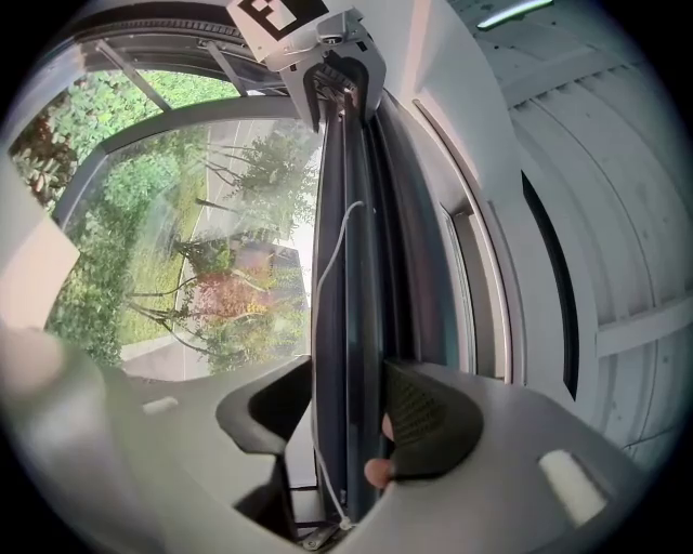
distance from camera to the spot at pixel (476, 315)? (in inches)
21.5 in

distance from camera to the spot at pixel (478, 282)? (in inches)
22.4 in

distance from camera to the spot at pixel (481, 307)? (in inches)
21.3 in

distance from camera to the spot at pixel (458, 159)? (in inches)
7.3 in

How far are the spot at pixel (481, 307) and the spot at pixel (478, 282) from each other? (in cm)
10.2 cm

